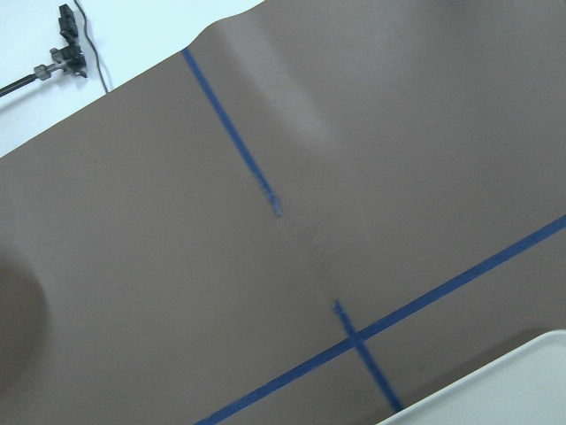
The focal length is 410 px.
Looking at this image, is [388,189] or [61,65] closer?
[388,189]

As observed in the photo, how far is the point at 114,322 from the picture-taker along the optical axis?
43.5cm

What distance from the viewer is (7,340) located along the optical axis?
0.45 meters

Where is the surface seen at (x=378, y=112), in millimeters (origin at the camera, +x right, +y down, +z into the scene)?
(103, -110, 446)

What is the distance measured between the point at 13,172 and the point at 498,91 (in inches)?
22.36

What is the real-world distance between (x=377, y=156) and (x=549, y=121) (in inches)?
6.86

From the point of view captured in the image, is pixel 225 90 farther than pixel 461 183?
Yes

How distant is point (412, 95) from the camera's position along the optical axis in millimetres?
445

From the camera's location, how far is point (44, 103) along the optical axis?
657mm

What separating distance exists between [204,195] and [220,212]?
2.8 centimetres

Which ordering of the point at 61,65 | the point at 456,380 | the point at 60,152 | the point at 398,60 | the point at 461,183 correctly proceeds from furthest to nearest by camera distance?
the point at 61,65 > the point at 60,152 > the point at 398,60 > the point at 461,183 > the point at 456,380

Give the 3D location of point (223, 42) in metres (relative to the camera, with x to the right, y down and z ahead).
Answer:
(-0.074, -0.212, 0.504)

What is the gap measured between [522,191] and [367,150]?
155 millimetres

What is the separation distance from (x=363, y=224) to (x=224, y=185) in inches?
6.16

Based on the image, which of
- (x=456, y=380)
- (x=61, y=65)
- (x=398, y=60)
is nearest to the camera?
(x=456, y=380)

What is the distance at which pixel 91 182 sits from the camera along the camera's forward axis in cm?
48.3

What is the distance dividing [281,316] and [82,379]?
0.22 metres

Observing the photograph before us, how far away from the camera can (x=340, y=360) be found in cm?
38.8

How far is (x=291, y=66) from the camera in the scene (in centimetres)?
47.9

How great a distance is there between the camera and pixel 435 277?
1.289 feet

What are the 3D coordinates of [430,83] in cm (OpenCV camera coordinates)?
(15.9, -14.2, 44.5)

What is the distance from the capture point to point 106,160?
1.600 feet

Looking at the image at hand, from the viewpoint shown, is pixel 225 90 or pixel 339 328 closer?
pixel 339 328
